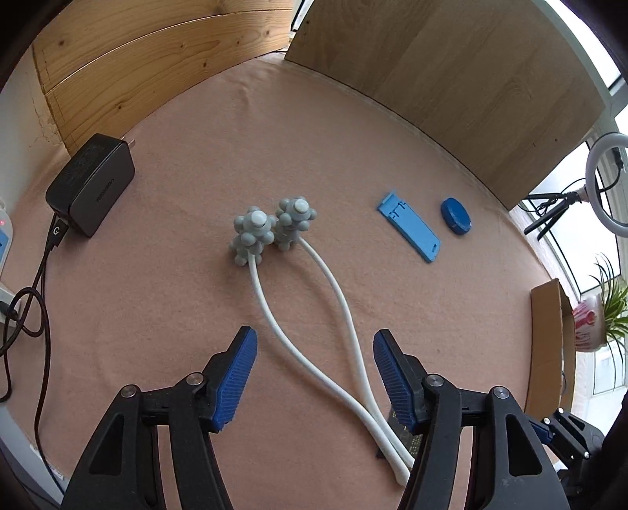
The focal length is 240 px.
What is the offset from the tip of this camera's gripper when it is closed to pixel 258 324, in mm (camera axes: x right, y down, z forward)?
(-36, 1, 13)

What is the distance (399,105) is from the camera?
0.327m

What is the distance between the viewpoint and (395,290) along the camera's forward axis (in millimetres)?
190

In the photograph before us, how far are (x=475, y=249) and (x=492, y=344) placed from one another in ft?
0.412

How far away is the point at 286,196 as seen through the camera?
0.186m

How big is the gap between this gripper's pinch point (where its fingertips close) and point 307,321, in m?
0.025

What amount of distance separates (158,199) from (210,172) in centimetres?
4.7

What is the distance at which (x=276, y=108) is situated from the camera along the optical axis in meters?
0.228

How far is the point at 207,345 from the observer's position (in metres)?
0.127

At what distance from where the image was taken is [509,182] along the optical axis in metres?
0.353

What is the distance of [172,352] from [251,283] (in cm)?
6.7

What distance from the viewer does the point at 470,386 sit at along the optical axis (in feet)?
0.608

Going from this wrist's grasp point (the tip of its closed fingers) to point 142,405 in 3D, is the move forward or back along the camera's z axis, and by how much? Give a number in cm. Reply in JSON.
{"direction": "back", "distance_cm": 7.3}

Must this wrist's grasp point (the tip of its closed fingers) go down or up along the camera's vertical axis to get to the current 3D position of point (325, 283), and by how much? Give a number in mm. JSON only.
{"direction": "up", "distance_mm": 23}

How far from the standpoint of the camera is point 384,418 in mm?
145

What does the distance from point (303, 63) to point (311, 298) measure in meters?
0.396

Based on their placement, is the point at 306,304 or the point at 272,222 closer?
the point at 272,222

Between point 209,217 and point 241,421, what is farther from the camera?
point 209,217

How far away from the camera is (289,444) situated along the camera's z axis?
0.120 m

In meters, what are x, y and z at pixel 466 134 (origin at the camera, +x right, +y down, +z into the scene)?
(0.271, -0.237, 0.323)

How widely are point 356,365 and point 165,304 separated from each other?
0.131 meters

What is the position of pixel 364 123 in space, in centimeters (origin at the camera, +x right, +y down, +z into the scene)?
(6.5, -19.2, 27.9)

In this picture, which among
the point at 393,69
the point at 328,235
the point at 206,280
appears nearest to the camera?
the point at 206,280

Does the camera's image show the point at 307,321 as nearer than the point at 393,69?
Yes

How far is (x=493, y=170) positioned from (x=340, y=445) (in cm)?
50.4

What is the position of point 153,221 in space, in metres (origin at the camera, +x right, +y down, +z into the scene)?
(-0.114, -0.032, 0.140)

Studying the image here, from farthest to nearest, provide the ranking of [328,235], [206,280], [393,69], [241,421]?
1. [393,69]
2. [328,235]
3. [206,280]
4. [241,421]
